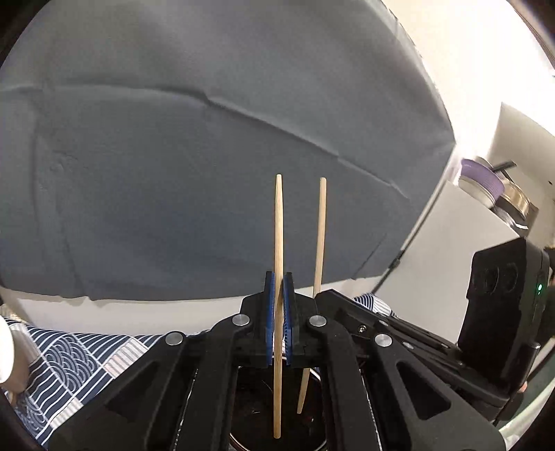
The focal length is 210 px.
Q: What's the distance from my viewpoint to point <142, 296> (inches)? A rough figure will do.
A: Maybe 11 in.
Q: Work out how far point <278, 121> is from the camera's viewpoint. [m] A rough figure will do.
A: Depth: 0.23 m.
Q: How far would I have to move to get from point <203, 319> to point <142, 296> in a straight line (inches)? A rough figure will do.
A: The distance is about 4 in.
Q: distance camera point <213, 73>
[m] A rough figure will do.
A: Approximately 0.17 m.
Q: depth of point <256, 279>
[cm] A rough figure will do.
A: Roughly 39 cm.
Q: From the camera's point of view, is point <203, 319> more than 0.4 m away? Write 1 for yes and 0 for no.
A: 0
